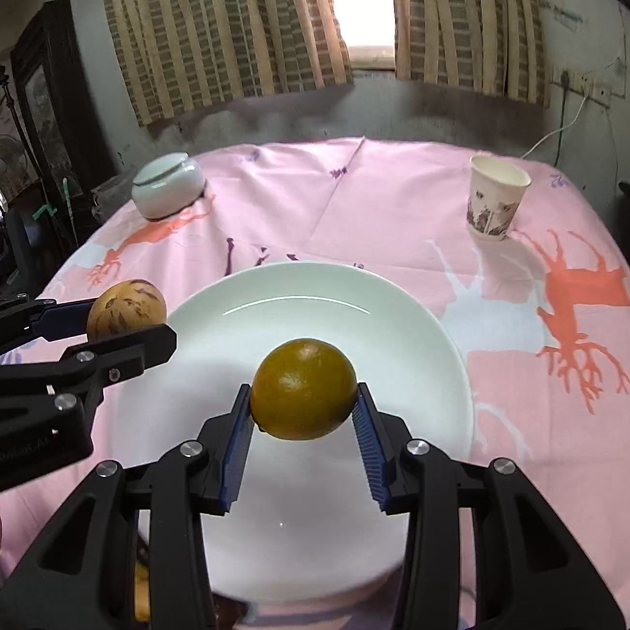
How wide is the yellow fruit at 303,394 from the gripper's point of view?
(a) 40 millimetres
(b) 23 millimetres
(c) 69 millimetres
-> a
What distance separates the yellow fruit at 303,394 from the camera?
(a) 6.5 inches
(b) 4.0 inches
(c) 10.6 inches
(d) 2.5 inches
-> b
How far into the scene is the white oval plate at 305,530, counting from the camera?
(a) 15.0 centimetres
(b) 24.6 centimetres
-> a
